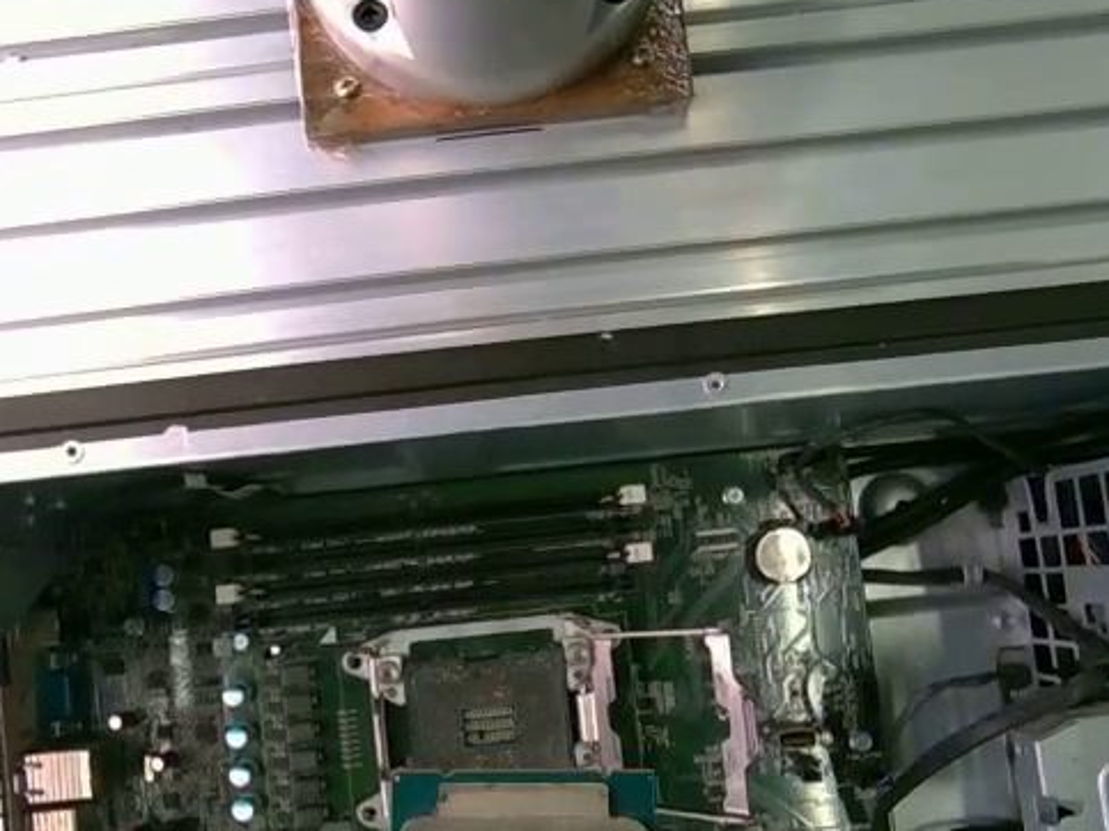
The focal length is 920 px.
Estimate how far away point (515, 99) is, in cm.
35.8
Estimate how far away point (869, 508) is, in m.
0.355
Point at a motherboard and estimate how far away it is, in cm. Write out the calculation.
Location: (267, 646)
Opposite edges: (38, 711), (876, 720)
Size in pixels = sqrt((876 - 38)^2 + (720 - 711)^2) = 838 px
Actual size ≈ 30.3 cm
Depth = focal length * actual size / size in pixels = 920 * 30.3 / 838 = 33.3 cm
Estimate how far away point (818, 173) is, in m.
0.367
